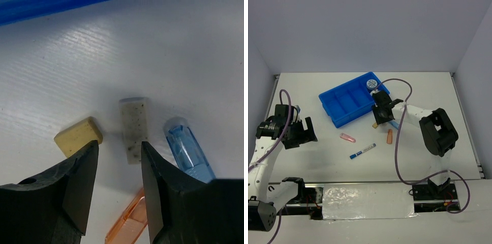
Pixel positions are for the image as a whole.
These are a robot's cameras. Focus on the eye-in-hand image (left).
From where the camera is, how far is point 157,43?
0.14 m

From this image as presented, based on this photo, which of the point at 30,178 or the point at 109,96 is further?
the point at 109,96

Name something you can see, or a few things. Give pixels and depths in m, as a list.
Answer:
- grey speckled eraser (135, 129): 0.156 m
- tan eraser (78, 135): 0.157 m

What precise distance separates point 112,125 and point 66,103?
4.0 centimetres

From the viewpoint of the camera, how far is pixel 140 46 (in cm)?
14.2

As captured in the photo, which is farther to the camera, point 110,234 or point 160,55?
point 110,234

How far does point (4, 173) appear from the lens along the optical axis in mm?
183

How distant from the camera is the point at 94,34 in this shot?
0.460 ft

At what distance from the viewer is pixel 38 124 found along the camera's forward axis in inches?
6.51

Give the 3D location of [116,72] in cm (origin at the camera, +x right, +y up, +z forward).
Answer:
(-0.4, 3.7, 14.9)

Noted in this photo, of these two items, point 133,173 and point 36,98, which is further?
point 133,173

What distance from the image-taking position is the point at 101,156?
17.5 cm

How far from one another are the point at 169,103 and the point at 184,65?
30mm

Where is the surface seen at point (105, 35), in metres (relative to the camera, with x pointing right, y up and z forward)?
(-0.011, 0.061, 0.141)

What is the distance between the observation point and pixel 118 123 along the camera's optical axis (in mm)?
164

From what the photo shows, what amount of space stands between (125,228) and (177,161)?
0.09 meters

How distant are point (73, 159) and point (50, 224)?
0.142 feet

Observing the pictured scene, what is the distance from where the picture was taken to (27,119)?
0.16 m
